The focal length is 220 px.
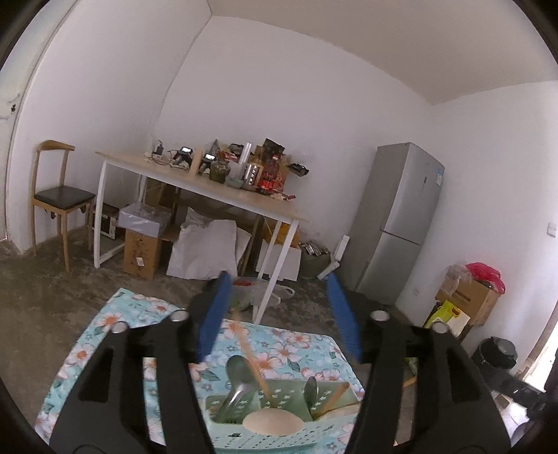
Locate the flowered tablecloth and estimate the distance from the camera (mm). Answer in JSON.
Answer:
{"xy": [139, 314], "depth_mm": 341}

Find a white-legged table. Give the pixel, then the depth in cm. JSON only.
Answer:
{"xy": [195, 188], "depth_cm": 93.5}

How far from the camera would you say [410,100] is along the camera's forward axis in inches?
84.32

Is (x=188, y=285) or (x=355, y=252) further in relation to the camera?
(x=355, y=252)

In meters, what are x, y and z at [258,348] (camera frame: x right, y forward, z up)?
(-0.046, 0.387, -0.259)

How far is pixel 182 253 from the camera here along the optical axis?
130.7 centimetres

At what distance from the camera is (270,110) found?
2.057 meters

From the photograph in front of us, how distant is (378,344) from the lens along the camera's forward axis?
6.4 centimetres

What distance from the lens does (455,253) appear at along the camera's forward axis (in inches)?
57.80

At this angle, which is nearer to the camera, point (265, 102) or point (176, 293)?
point (176, 293)

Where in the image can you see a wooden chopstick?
(257,371)

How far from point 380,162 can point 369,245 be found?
91.1 cm

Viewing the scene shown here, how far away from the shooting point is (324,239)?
236.1 centimetres

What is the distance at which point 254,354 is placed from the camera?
0.365 metres

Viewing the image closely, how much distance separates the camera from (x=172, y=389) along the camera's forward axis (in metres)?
0.039

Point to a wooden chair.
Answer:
(58, 199)

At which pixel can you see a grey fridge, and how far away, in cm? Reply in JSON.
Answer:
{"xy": [398, 223], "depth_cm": 178.2}

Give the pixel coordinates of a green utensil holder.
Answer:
(223,433)

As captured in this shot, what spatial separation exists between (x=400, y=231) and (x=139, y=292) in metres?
2.141

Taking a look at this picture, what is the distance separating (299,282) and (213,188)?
135.4 centimetres

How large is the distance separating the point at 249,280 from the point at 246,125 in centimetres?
154.7

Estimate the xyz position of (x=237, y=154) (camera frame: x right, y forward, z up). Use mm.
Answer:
(-409, 1922, 637)
